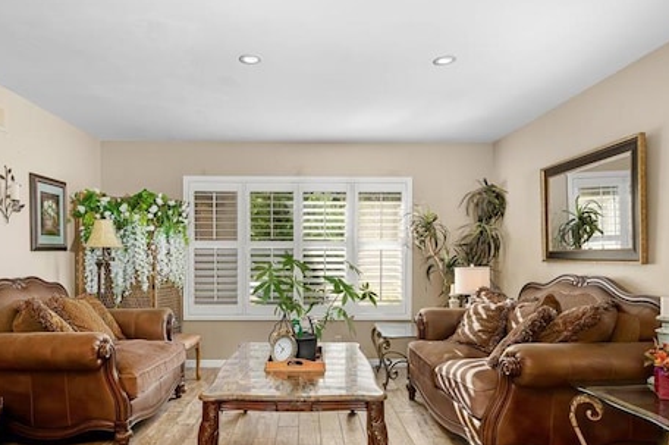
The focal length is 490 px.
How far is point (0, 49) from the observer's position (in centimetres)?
296

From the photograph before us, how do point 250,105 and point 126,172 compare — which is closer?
point 250,105

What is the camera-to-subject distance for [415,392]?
13.8 feet

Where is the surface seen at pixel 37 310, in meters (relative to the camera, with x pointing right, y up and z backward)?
(-2.03, -0.60, -3.18)

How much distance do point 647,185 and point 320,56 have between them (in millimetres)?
2239

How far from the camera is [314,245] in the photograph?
5.36m

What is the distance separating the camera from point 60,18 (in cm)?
260

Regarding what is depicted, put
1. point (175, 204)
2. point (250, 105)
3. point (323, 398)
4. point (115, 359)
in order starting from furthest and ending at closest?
point (175, 204), point (250, 105), point (115, 359), point (323, 398)

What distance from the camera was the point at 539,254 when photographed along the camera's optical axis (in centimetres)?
450

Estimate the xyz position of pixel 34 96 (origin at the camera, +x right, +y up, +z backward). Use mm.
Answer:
(-2387, 997, -3826)

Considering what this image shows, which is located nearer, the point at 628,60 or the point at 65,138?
the point at 628,60

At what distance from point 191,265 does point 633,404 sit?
4.26 metres

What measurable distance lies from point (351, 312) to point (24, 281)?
3180 mm

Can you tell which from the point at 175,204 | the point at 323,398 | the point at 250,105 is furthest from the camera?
the point at 175,204

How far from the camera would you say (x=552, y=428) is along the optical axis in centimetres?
267

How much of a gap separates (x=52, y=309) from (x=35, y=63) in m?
1.70

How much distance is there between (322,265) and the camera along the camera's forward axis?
5.34 metres

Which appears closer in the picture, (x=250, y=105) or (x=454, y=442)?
(x=454, y=442)

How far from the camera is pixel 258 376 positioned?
107 inches

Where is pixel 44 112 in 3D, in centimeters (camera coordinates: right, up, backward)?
(-252, 95, -418)

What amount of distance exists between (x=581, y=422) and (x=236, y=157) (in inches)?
160

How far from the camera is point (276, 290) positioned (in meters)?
2.95

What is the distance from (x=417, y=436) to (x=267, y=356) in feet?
3.87
